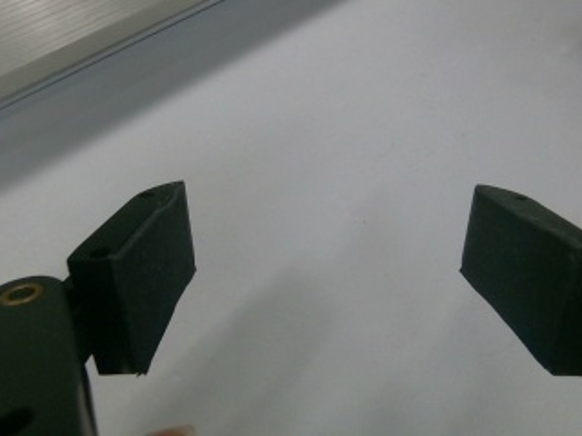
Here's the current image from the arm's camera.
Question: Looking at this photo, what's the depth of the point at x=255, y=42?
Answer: 211 mm

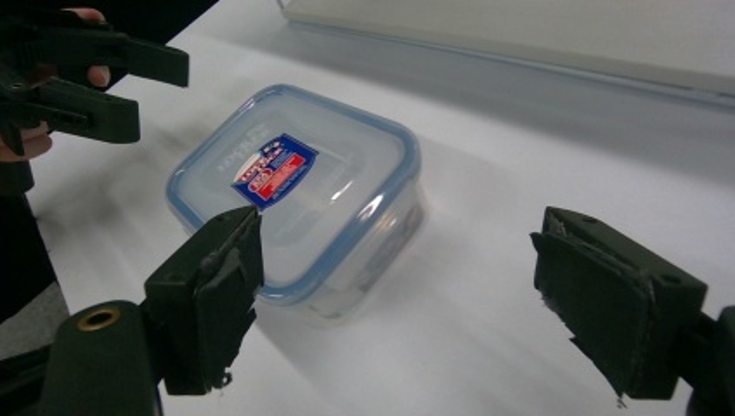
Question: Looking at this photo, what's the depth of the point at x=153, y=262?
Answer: 245 mm

